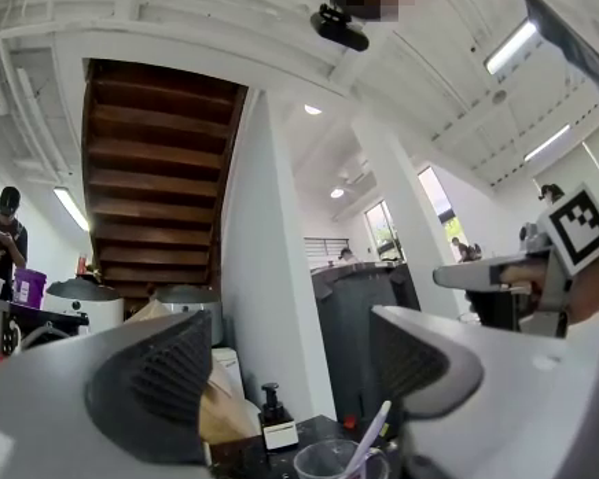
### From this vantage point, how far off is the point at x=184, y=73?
4.0 ft

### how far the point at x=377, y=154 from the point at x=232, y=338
6.6 ft

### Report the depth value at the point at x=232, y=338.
5.9 ft

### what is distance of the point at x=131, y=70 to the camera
3.2 ft

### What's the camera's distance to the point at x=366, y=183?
22.9 ft

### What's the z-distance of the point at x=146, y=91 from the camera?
3.5 ft

